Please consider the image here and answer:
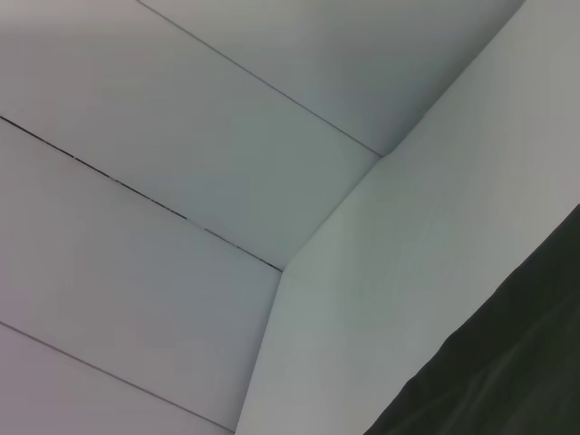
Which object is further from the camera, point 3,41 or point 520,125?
point 3,41

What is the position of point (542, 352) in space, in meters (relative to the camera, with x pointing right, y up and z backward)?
(0.184, -0.099, -0.413)

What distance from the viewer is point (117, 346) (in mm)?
998

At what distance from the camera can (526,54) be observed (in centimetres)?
71.1

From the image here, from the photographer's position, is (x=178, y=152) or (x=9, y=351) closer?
(x=9, y=351)

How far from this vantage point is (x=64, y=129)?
1.099 m

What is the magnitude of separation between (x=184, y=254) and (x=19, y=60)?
47.8 centimetres

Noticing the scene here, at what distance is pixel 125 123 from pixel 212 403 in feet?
1.832

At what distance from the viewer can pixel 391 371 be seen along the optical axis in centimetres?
60.2

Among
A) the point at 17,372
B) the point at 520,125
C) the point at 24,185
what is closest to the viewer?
the point at 520,125

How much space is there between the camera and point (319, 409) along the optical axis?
71.9 cm

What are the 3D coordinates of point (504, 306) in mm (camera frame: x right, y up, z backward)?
(181, -76, -481)

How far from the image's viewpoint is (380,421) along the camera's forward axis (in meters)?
0.567

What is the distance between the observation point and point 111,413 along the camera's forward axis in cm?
93.6

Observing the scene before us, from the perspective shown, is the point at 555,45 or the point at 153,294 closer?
the point at 555,45

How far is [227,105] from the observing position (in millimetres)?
1011

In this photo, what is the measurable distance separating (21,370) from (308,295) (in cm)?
49.5

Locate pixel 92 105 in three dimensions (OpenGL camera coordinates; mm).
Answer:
(-387, 217, -1056)

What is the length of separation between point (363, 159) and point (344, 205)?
10.5cm

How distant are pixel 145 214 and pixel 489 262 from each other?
804 millimetres

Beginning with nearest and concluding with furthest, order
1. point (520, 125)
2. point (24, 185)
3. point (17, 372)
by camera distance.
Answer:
point (520, 125) → point (17, 372) → point (24, 185)

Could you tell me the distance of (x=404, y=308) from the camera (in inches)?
25.44

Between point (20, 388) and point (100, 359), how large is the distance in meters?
0.131
